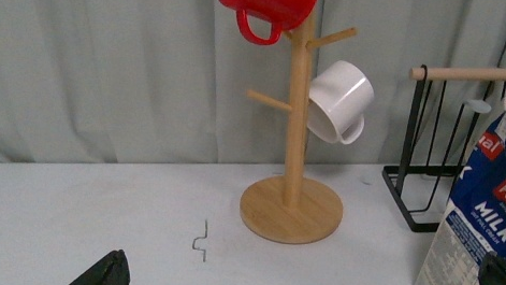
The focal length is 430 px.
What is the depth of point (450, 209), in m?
0.359
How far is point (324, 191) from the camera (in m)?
0.539
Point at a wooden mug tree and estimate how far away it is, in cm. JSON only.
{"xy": [289, 209], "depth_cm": 50.8}
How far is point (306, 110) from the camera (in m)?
0.448
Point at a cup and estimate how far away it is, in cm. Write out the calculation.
Pixel: (341, 93)
Endpoints: (338, 142), (343, 61)
Size in pixels = sqrt((343 - 338)**2 + (142 - 61)**2) = 81 px
Physical size ~ 8.8 cm
Depth = focal length * physical size / size in pixels = 430 * 8.8 / 81 = 46.7 cm
